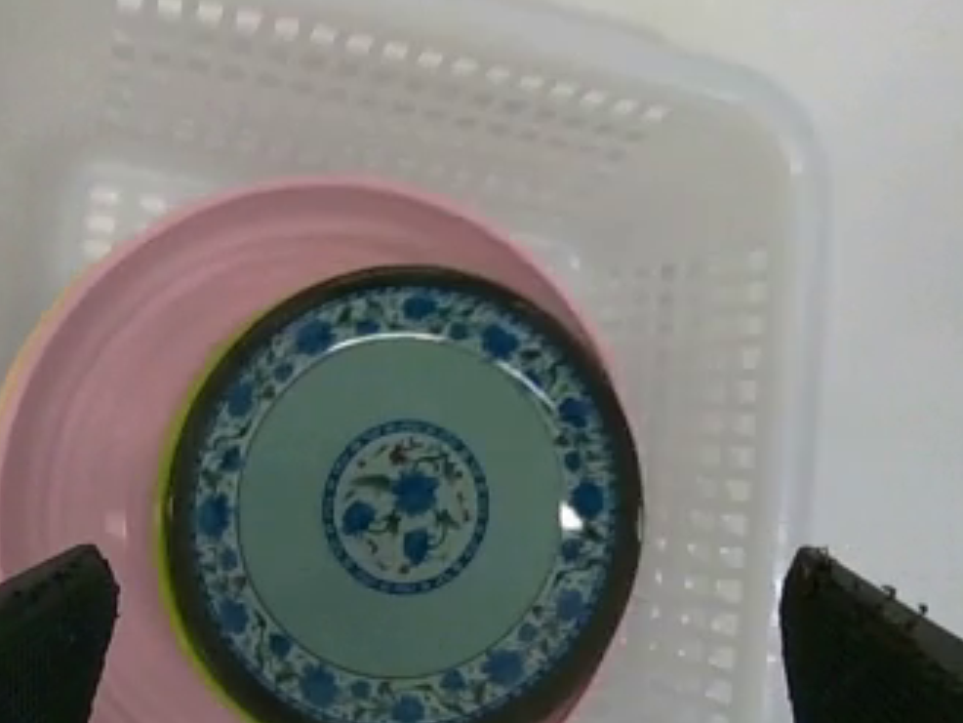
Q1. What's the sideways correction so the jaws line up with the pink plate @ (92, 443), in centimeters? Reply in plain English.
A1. In the left-right direction, the pink plate @ (92, 443) is displaced from the claw by 10.3cm left.

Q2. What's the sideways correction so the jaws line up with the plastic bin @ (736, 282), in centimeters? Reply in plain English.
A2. In the left-right direction, the plastic bin @ (736, 282) is displaced from the claw by 8.4cm right.

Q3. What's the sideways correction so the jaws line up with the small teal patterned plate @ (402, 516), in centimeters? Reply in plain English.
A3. In the left-right direction, the small teal patterned plate @ (402, 516) is displaced from the claw by 2.1cm left.

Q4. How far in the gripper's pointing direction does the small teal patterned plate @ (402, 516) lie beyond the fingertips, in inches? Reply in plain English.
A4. Moving straight along its axis, the tool tip reaches the level of the small teal patterned plate @ (402, 516) after 4.9in.

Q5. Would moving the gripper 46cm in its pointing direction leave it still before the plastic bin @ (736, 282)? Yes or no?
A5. no

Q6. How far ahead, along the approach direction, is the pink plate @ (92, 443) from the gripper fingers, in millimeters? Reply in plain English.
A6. Counting only the direction the gripper points, the pink plate @ (92, 443) is ahead of the jaw tips by 116mm.

